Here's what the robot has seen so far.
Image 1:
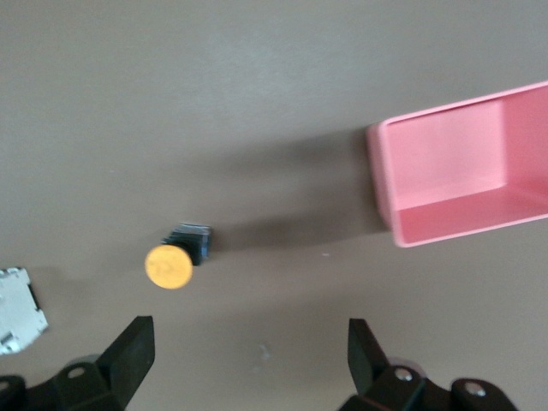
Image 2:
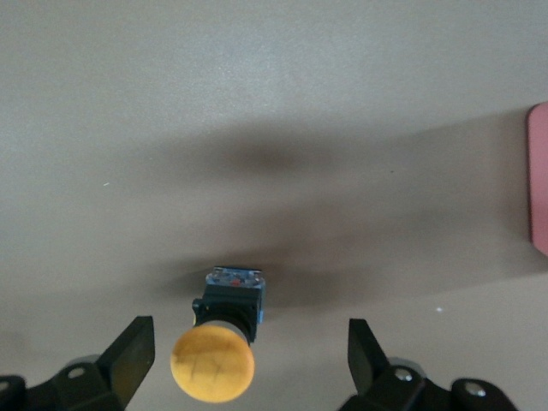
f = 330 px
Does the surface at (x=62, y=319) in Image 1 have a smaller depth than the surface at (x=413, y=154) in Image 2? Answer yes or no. No.
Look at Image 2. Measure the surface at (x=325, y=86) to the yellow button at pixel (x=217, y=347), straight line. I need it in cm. 15.0
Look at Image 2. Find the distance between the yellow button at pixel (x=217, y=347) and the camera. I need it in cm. 14.7
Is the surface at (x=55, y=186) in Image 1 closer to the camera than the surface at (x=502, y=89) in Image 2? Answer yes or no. No.
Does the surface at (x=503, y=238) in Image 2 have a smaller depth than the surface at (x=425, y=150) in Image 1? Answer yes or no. Yes.
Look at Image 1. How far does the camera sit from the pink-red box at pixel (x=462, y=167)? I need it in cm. 33.2
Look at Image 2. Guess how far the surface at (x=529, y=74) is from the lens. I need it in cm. 19.1
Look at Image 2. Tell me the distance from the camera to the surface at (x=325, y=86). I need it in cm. 19.2
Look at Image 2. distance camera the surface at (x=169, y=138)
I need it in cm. 19.8
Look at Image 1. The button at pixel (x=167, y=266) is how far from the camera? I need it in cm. 27.8
